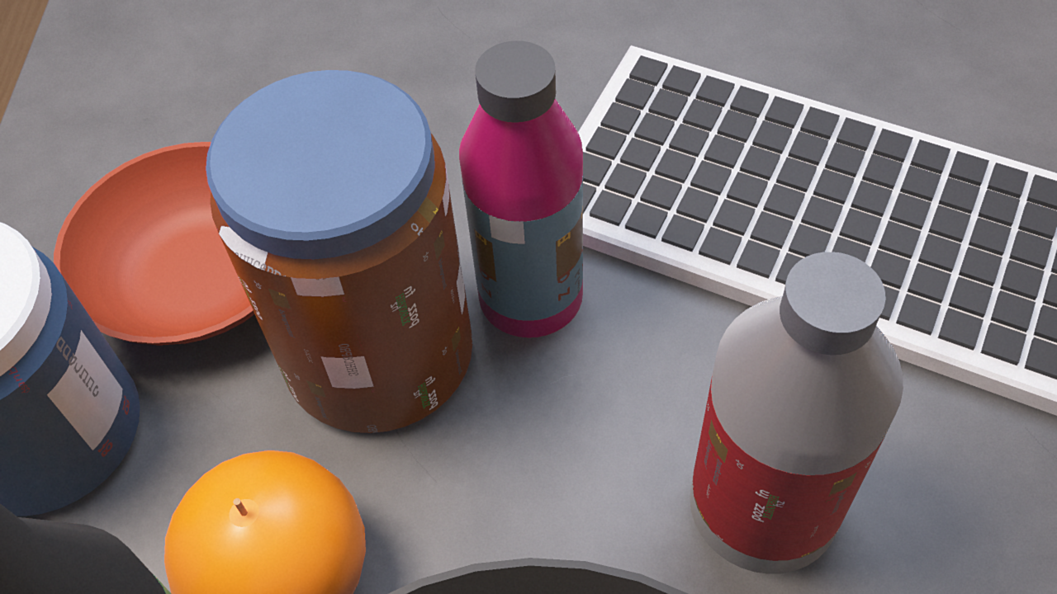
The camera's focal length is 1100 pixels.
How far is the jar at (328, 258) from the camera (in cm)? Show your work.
Actual span ≈ 8.5 cm
Edge pixels: (247, 295), (451, 204)
Apparent span = sqrt((451 - 247)^2 + (295 - 204)^2) = 223 px
Depth = focal length * actual span / apparent span = 1100 * 8.5 / 223 = 41.9 cm
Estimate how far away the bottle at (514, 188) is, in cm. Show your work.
Actual span ≈ 4.8 cm
Edge pixels: (463, 188), (582, 188)
Apparent span = 582 - 463 = 119 px
Depth = focal length * actual span / apparent span = 1100 * 4.8 / 119 = 44.4 cm
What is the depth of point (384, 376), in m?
0.451
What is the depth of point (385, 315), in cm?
41.8
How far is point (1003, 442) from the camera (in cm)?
48.0
